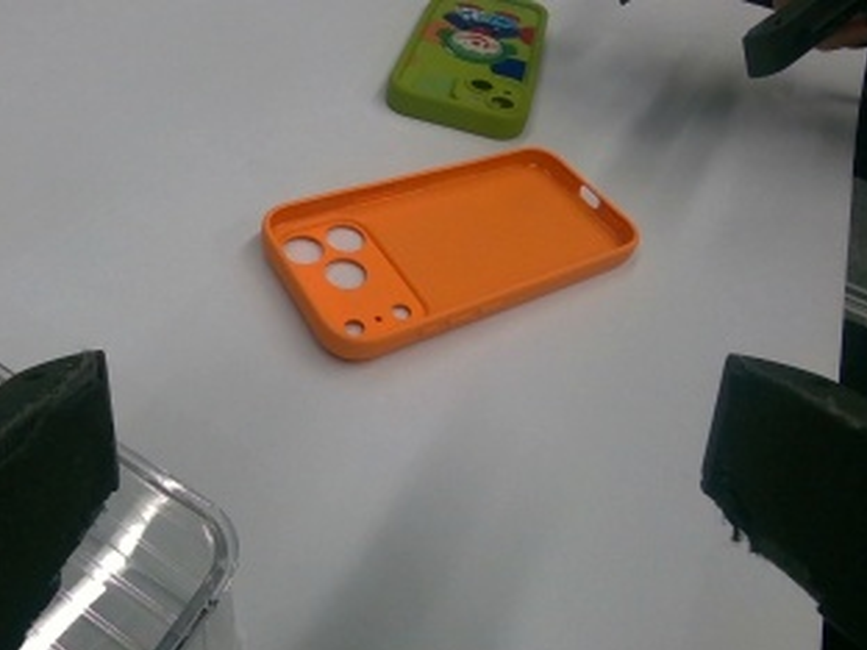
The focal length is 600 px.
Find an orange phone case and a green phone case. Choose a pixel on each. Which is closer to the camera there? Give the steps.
Orange phone case: at (448, 245), depth ~ 25.2 cm
Green phone case: at (471, 56), depth ~ 34.0 cm
Depths: 25.2 < 34.0
Closer: orange phone case
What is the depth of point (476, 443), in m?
0.195
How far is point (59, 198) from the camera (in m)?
0.249
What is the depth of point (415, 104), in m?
0.308
